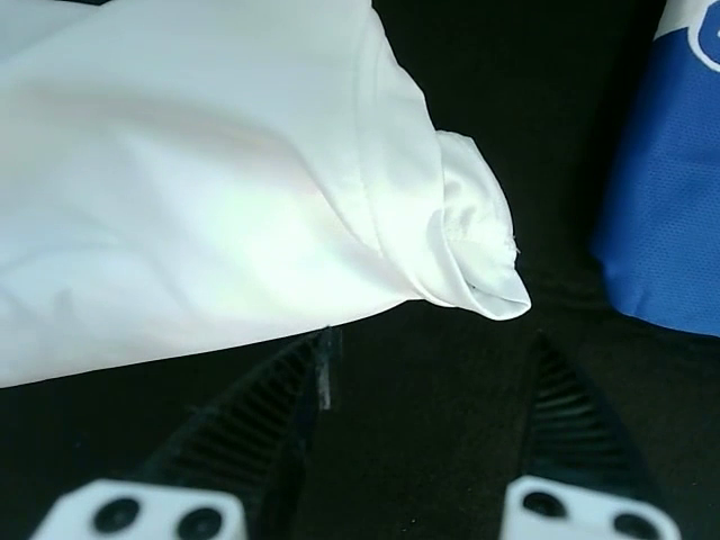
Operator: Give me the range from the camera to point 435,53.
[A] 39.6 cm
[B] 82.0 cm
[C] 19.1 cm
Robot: C
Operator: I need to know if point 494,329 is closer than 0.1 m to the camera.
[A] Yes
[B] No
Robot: B
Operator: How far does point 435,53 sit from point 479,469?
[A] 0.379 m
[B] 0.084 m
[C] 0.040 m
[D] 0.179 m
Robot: D
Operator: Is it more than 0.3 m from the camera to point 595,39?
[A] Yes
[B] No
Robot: B
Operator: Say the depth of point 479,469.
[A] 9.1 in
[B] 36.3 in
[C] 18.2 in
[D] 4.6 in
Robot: A
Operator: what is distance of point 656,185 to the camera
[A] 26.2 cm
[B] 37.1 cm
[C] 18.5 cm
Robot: C
